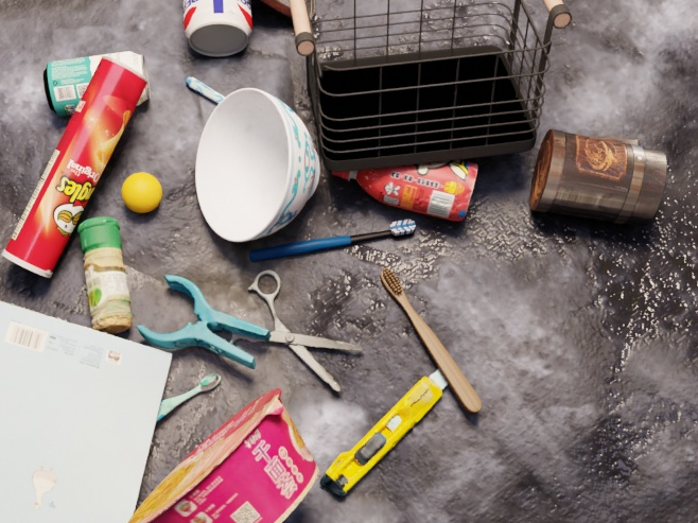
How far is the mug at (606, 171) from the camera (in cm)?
95.5
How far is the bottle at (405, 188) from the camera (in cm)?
95.8
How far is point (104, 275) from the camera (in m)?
0.925
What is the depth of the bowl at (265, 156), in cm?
94.3
